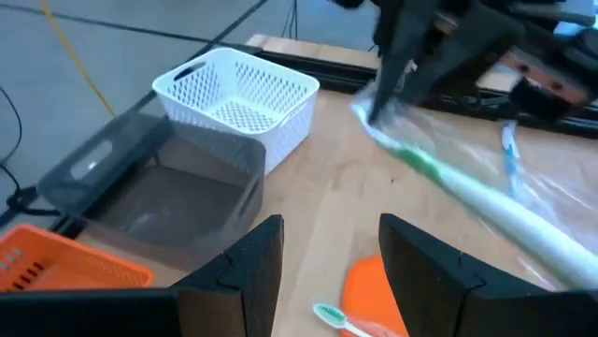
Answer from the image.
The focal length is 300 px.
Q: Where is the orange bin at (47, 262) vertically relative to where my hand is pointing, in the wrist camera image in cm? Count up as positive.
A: -13
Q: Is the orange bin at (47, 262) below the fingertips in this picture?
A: yes
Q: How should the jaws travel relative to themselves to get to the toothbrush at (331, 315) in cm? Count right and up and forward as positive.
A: (2, -17, 12)
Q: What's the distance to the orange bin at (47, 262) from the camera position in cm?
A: 30
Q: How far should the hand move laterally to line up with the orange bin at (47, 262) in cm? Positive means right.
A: -27
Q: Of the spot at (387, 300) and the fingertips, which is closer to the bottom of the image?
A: the spot at (387, 300)
